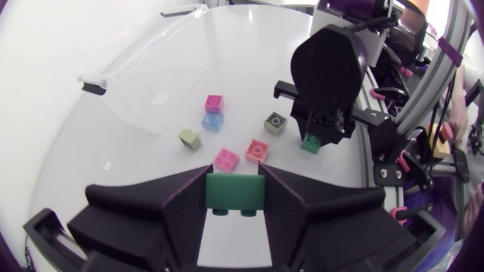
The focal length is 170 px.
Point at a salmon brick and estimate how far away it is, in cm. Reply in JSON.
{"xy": [256, 149], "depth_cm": 27.7}
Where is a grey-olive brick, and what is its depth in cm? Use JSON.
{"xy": [276, 122], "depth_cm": 31.1}
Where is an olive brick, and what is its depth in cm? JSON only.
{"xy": [190, 137], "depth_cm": 28.4}
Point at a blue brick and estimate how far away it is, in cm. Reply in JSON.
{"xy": [212, 122], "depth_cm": 31.2}
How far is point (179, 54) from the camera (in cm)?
31.5
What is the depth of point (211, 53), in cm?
49.8
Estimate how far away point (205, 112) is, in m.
0.355
